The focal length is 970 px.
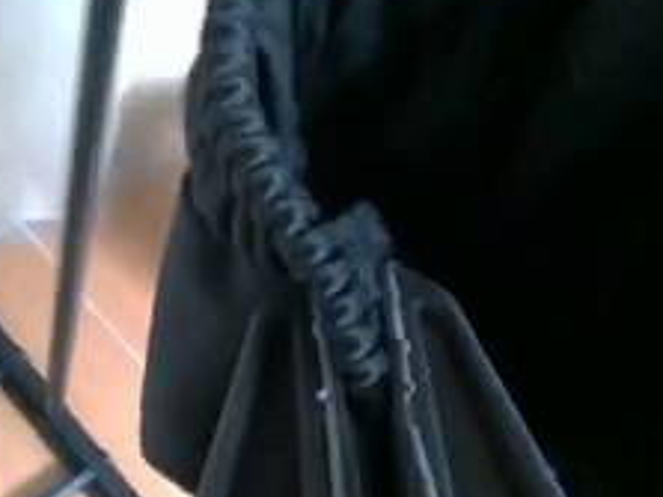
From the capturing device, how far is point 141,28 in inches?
39.87

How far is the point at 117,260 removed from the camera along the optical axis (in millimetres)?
1286

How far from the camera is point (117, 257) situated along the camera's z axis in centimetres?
128.8

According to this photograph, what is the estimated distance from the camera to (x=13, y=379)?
3.706 ft

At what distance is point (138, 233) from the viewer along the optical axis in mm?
1312

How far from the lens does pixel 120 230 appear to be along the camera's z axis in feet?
4.281

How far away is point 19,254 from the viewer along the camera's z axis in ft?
4.014
